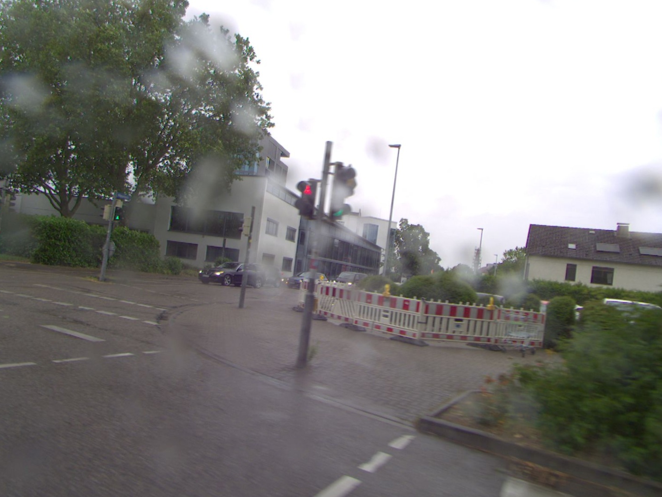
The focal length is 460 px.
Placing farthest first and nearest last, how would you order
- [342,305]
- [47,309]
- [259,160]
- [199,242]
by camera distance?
1. [199,242]
2. [259,160]
3. [342,305]
4. [47,309]

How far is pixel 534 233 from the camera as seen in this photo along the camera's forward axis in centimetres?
5387

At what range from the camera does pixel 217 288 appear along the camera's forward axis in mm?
23935

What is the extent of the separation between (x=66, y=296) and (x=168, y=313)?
2.93 meters

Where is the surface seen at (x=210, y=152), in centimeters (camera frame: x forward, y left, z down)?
(3203, 842, -640)

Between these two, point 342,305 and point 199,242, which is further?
point 199,242

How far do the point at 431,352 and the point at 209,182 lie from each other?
23.6m

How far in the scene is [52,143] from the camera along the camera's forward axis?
2591 cm

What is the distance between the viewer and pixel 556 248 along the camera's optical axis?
164ft

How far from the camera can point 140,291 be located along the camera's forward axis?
55.0 feet

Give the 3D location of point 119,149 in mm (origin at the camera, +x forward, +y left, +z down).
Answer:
(29534, 13595, -6064)

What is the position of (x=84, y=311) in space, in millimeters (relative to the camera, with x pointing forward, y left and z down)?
(10211, 5556, 1369)

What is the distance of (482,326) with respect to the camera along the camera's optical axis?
38.1ft

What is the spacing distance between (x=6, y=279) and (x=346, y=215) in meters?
12.9

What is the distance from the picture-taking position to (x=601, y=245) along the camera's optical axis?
163 feet

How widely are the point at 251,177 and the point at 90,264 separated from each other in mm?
20227

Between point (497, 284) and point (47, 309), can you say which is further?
point (497, 284)

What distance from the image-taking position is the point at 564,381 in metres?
4.90

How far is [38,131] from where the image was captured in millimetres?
25464

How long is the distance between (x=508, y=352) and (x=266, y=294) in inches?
608

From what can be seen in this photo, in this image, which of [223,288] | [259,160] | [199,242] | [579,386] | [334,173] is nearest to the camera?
[579,386]

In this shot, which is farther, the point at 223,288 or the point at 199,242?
the point at 199,242

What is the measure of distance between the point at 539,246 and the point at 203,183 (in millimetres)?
37365
